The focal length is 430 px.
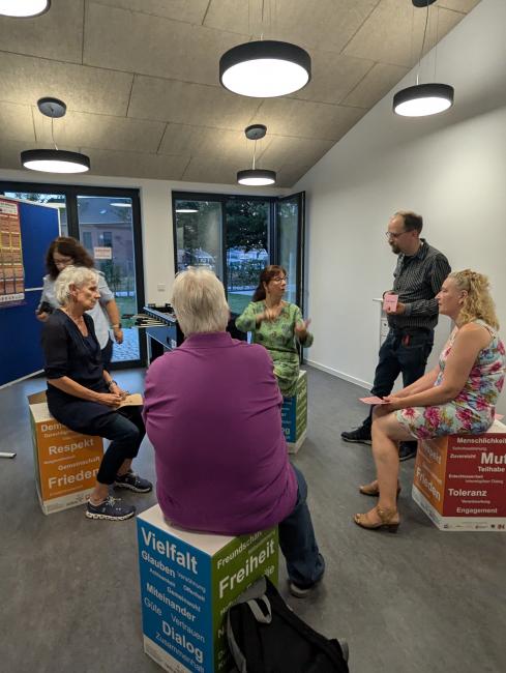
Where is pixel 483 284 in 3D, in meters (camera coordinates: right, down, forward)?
(1.11, -0.25, 2.05)

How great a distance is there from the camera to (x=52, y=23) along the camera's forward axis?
112 inches

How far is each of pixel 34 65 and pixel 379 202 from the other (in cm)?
313

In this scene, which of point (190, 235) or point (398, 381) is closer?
point (398, 381)

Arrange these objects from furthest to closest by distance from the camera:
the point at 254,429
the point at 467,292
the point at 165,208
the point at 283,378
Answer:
the point at 165,208 → the point at 283,378 → the point at 467,292 → the point at 254,429

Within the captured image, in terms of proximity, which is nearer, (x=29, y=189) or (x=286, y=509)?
(x=286, y=509)

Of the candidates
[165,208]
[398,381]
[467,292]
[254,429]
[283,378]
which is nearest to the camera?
[254,429]

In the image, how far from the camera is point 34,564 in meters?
1.94

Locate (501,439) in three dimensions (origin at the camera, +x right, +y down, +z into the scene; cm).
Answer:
(121, 50, 208)

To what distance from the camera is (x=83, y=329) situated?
7.63 ft

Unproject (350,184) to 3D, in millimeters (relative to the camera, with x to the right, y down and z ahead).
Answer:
(1054, -1643, 4625)

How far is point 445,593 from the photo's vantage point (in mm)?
1758

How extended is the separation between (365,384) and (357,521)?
8.18 ft

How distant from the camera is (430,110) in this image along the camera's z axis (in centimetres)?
287

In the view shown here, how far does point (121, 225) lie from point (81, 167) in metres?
1.91

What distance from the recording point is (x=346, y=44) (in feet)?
10.8

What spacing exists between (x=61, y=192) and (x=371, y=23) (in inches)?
144

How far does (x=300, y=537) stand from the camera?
1646mm

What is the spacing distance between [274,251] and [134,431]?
172 inches

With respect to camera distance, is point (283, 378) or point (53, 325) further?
point (283, 378)

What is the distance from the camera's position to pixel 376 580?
183 cm

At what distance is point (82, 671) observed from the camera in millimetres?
1425

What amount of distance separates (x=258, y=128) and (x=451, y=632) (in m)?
4.19
